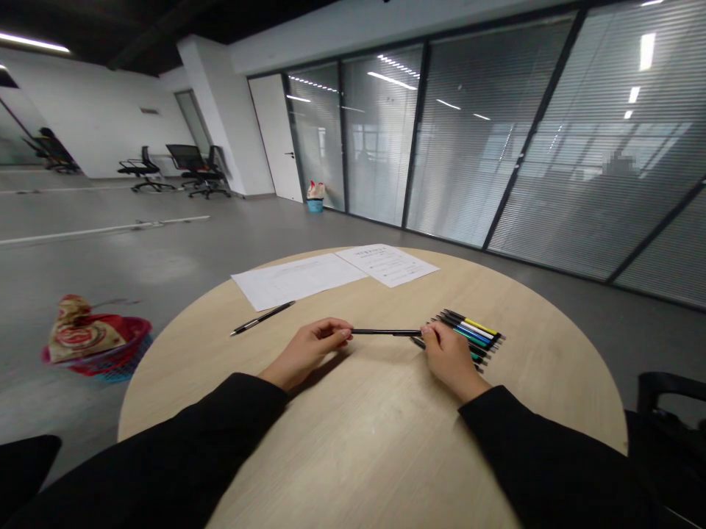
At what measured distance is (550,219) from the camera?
9.254 feet

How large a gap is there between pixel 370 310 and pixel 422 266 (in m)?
0.29

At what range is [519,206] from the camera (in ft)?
11.59

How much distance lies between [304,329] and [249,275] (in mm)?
372

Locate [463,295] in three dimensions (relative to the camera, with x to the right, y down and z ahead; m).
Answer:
(0.290, 0.108, 0.571)

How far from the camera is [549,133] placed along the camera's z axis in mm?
4995

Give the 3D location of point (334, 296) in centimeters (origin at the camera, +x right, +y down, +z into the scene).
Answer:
(-3.8, 10.5, 59.2)

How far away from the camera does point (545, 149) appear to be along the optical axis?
17.989 ft

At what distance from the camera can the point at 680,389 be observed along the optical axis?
0.43 m

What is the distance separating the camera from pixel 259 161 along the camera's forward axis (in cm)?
470.0

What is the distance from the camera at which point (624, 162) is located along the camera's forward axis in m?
4.25

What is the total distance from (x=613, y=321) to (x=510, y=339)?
2.29m

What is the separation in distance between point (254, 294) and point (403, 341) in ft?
1.24

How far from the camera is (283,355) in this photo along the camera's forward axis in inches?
13.90

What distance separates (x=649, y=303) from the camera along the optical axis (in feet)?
5.12

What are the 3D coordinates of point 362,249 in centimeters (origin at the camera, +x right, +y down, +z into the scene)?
(4.4, -7.0, 85.0)
